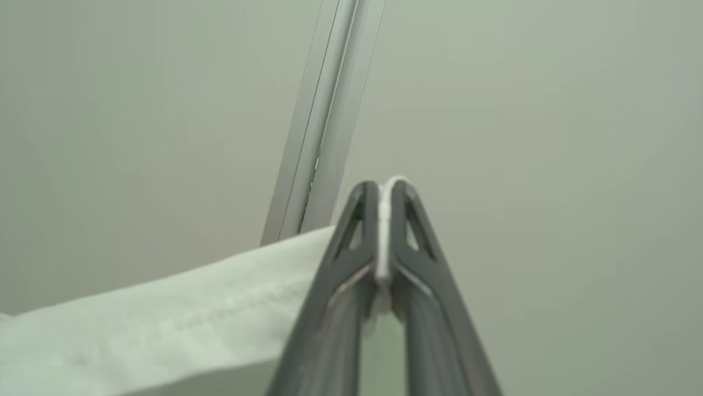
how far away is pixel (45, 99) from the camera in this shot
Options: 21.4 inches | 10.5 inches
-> 21.4 inches
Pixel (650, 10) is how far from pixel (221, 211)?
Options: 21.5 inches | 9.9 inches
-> 21.5 inches
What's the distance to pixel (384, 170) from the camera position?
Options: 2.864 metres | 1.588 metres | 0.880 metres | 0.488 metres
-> 0.488 metres
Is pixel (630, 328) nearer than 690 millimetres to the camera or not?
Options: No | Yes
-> Yes
